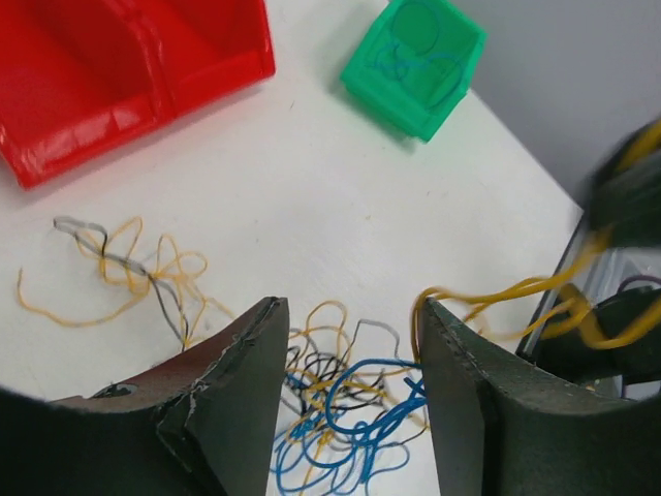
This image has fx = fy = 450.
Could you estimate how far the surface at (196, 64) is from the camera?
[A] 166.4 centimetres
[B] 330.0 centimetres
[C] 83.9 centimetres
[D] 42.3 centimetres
[D]
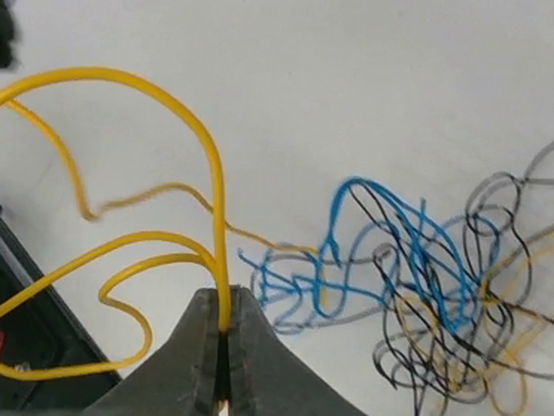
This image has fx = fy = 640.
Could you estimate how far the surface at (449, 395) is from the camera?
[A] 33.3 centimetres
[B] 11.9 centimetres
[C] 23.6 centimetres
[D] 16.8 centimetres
[A]
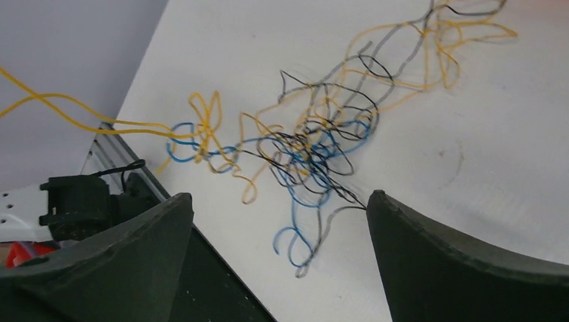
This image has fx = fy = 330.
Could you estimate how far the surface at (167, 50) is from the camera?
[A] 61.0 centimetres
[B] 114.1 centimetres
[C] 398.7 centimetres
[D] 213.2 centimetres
[A]
